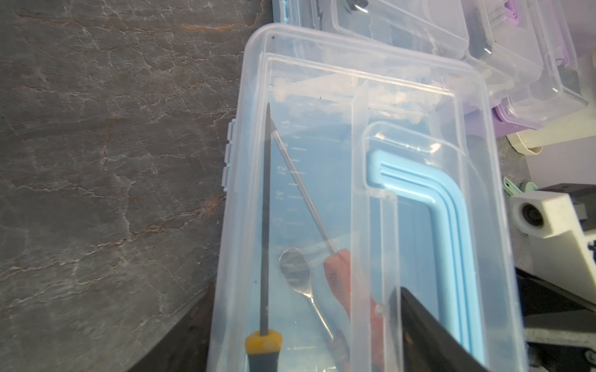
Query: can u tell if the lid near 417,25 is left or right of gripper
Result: right
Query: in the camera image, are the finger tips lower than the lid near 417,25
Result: yes
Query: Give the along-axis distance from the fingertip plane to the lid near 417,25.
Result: ~14.8 cm
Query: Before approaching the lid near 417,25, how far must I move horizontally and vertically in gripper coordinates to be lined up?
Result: 9.8 cm right; 12.0 cm up
